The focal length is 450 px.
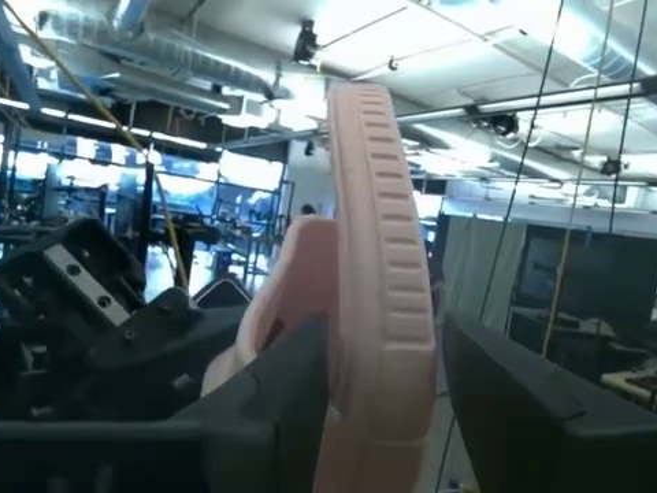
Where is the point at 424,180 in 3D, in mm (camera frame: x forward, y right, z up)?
(4862, 1068, 730)

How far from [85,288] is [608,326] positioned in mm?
2816

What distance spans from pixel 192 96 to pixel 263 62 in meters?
0.901

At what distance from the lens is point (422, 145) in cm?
486.4

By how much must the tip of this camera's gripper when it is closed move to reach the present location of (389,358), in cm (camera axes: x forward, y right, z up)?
(-1.9, -0.3, -0.3)

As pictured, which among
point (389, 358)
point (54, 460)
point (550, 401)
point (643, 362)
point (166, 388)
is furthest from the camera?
point (643, 362)

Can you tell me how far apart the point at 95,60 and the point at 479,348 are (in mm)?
5744

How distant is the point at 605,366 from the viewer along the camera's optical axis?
2.250 meters

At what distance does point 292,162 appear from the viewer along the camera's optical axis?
510.2cm

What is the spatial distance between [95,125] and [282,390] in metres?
5.422

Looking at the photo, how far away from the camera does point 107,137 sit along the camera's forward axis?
476.5 cm

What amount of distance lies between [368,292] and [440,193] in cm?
493.7

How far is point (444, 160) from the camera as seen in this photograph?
4.850m

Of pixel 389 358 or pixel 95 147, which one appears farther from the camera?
pixel 95 147

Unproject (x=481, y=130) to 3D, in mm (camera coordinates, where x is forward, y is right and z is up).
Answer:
(4769, 1667, 1259)

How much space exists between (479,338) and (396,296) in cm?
1.9

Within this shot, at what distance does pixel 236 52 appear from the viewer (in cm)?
480.4

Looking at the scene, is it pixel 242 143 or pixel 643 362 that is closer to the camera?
pixel 643 362

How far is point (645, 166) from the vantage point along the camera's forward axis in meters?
4.177

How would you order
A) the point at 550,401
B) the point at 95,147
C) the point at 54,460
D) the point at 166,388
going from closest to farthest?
the point at 54,460
the point at 550,401
the point at 166,388
the point at 95,147

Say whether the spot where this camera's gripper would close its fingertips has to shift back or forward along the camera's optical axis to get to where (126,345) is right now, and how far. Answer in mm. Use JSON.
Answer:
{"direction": "forward", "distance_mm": 96}

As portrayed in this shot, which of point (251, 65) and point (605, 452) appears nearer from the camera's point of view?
point (605, 452)

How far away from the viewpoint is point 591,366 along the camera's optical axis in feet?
7.516

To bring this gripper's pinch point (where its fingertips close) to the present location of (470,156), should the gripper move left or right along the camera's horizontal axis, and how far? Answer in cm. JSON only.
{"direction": "right", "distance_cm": 154.2}

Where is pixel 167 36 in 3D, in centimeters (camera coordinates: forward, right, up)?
(457.7, -162.5, 213.1)

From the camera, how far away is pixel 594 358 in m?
2.306

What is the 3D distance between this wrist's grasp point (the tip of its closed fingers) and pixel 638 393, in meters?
2.290
